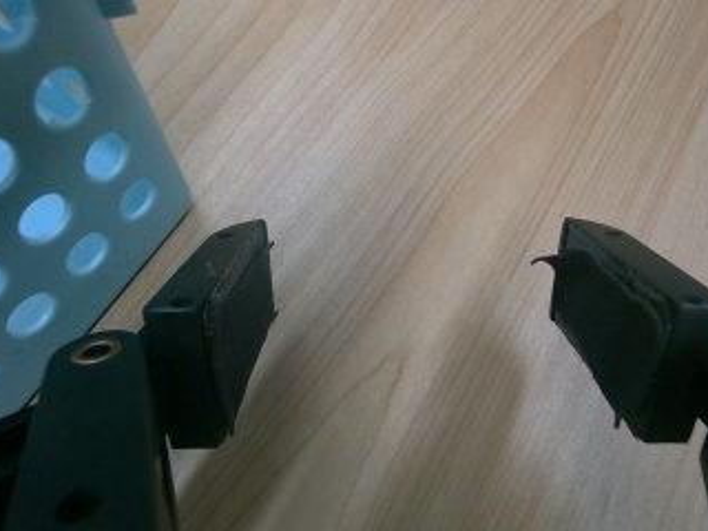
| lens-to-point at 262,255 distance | 9.5 centimeters |
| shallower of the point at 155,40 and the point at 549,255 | the point at 549,255 |
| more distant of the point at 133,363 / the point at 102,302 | the point at 102,302 |
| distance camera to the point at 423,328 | 11.6 centimeters |
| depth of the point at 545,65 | 15.0 centimeters |
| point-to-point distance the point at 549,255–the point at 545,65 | 6.8 centimeters |
